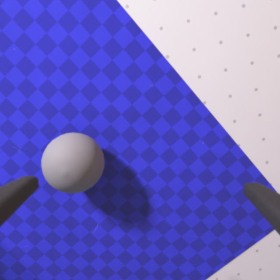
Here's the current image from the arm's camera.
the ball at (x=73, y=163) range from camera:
0.192 meters
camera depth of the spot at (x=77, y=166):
0.193 meters
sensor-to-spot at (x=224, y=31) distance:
0.220 meters
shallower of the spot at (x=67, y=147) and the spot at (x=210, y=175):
The spot at (x=67, y=147)
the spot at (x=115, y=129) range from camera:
0.241 meters
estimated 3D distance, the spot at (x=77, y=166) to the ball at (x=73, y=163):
0.005 meters
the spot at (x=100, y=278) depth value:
0.281 meters
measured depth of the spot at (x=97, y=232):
0.268 meters
